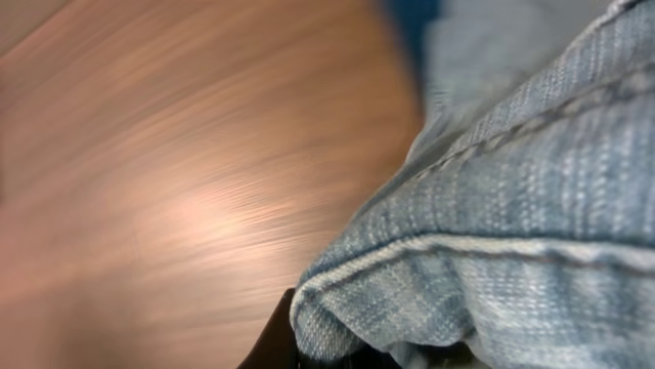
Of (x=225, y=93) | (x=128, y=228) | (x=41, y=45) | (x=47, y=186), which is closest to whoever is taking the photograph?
(x=225, y=93)

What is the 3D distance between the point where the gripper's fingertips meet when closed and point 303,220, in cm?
18.7

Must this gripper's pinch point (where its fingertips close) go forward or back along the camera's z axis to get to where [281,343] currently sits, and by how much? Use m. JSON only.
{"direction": "back", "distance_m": 0.032}

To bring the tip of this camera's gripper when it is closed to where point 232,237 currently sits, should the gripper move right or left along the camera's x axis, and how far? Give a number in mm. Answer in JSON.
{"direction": "left", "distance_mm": 84}

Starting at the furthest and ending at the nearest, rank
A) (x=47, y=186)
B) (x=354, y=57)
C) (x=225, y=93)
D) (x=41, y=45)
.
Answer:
1. (x=41, y=45)
2. (x=47, y=186)
3. (x=225, y=93)
4. (x=354, y=57)

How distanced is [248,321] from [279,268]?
2.22 inches

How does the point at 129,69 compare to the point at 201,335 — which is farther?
the point at 129,69

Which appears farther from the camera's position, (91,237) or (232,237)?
(91,237)

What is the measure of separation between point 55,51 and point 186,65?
0.255 m

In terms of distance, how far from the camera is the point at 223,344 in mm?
296

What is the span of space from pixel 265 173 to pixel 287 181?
0.024 metres

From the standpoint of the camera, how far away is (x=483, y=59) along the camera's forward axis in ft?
0.732

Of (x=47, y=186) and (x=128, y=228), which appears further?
(x=47, y=186)

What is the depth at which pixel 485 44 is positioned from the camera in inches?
8.80

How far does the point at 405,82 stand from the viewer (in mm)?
262

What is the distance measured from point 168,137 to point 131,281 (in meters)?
0.157

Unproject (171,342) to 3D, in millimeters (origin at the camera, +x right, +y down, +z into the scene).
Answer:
(-148, 154, 318)

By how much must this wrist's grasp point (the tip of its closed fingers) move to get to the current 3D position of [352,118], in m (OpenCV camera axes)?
(0.024, -0.088, 0.181)

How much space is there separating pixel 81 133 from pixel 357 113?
36.2 centimetres

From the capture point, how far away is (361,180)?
26.6cm

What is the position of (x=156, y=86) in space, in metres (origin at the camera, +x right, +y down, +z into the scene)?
(-0.190, -0.109, 0.372)

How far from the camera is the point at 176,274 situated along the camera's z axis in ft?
1.073

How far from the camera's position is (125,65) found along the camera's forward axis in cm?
39.8

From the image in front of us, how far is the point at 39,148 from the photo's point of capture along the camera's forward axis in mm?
447

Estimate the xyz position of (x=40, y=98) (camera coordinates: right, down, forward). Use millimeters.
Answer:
(-398, -118, 461)

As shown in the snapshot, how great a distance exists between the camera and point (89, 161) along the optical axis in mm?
402

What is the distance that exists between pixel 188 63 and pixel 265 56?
9.8 cm
